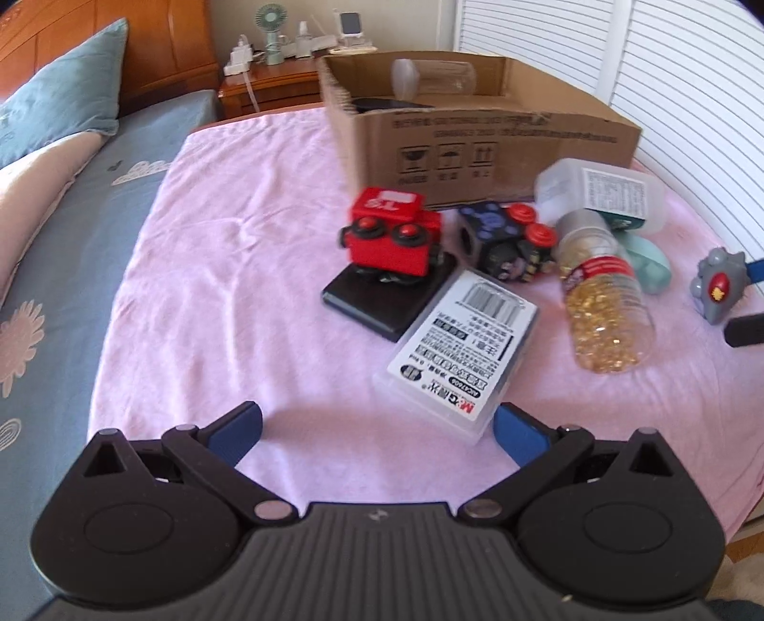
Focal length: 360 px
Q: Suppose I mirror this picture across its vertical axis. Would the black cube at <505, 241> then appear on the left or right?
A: Left
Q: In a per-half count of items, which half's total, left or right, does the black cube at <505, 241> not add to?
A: Left
